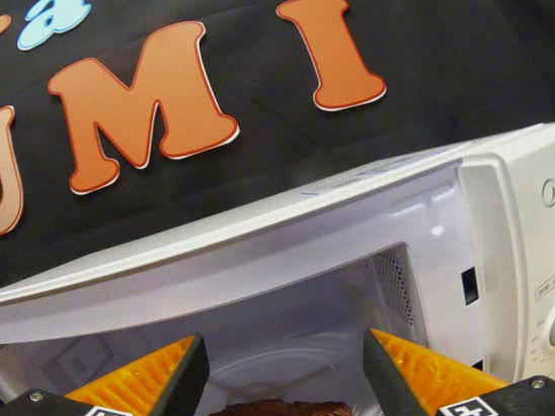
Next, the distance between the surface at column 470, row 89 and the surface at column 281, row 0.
Somewhere around 48.1 cm.
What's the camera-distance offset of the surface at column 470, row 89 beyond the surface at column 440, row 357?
by 48.5 cm
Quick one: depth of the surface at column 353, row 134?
59.6 cm or so.
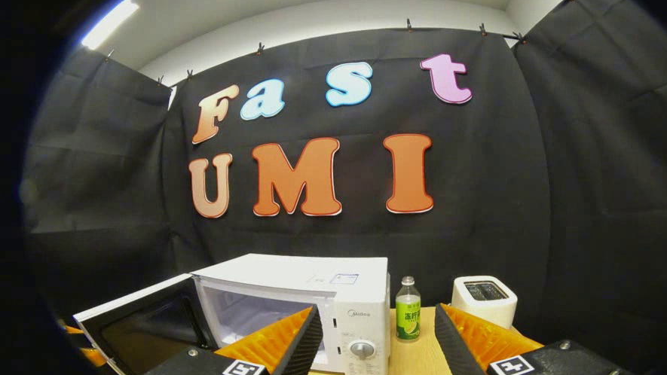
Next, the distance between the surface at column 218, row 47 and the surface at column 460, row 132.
Somewhere around 149.3 cm.
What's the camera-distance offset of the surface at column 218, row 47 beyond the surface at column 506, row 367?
by 111.1 cm
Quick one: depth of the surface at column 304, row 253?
85.0 cm or so.
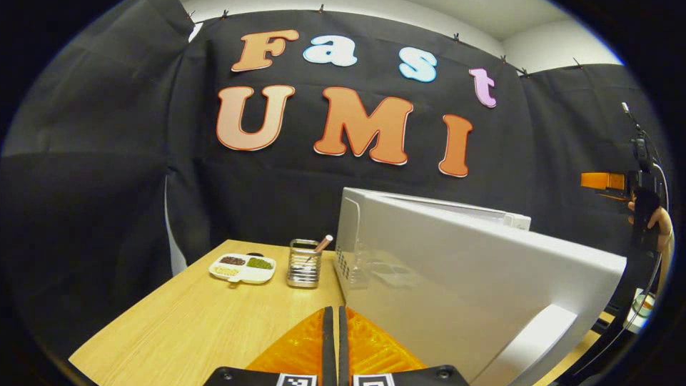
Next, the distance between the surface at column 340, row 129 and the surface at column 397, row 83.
Somewhere around 34.9 cm.
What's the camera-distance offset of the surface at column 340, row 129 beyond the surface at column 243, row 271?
by 36.0 cm
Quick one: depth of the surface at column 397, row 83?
83.9 cm or so.
